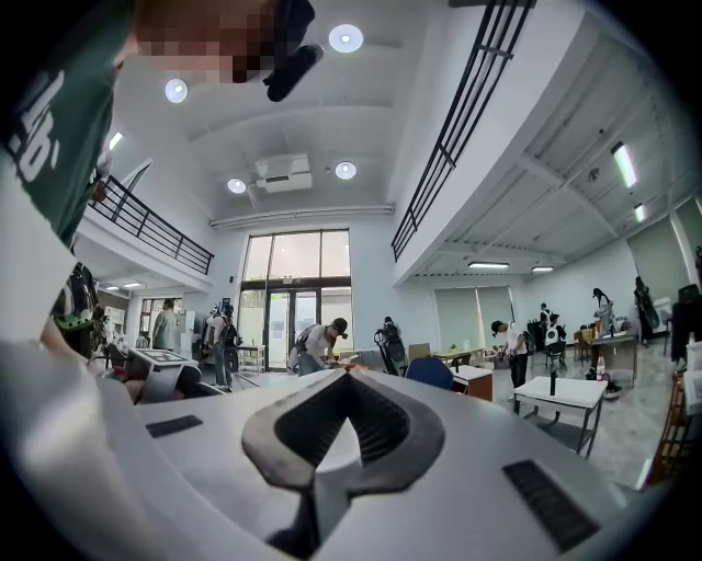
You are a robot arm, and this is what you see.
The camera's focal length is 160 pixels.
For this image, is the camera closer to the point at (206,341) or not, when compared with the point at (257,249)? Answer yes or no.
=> yes
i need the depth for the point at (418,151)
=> approx. 2.66 m
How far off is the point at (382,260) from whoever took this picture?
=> approx. 4.64 m
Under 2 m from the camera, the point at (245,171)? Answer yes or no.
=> no
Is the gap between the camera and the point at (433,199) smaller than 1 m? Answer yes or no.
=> no
